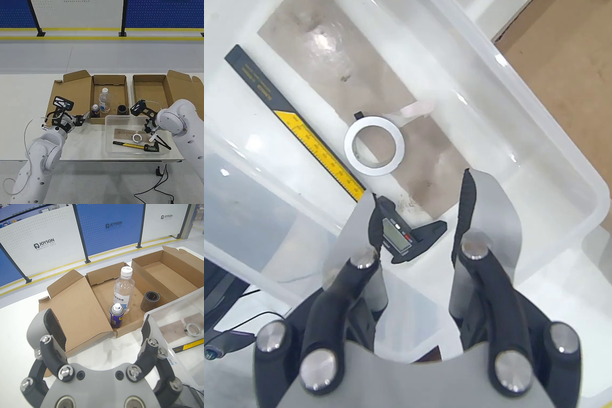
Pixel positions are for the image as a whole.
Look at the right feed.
Prompt: What's the distance to the caliper seen at [315, 139] from the camera position? I need it in centimetres.
Response: 21.5 cm.

Prompt: the depth at the spot at pixel [296, 354]? I need it in centimetres.
Response: 7.0 cm.

Prompt: How far is the caliper seen at [315, 139] to the spot at pixel [293, 44]? I need it in centimetres.
Response: 7.3 cm.

Prompt: Which one is deeper in the image, the spot at pixel [303, 112] or the spot at pixel [320, 9]?
Response: The spot at pixel [303, 112].

Prompt: For this image, determine the depth of the spot at pixel [385, 110]. I need it in centimetres.
Response: 21.3 cm.

Prompt: Check whether the distance from the camera to the spot at pixel [293, 44] exceeds 10 cm.
Response: Yes.

